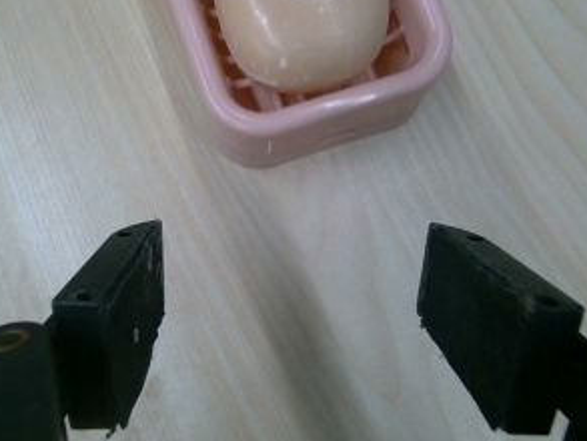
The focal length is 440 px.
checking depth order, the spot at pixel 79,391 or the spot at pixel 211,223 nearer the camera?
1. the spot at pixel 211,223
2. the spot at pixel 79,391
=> 2.
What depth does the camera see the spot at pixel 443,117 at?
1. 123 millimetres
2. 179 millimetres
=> 2.
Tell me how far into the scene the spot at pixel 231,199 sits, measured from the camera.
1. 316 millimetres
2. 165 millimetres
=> 2.
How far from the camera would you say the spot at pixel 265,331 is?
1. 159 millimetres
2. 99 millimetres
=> 1.
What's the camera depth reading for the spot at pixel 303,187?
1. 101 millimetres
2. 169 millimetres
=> 2.
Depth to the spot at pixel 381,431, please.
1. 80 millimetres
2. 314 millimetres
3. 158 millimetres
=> 3.
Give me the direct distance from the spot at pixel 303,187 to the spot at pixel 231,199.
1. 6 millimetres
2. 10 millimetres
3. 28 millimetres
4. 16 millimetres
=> 3.
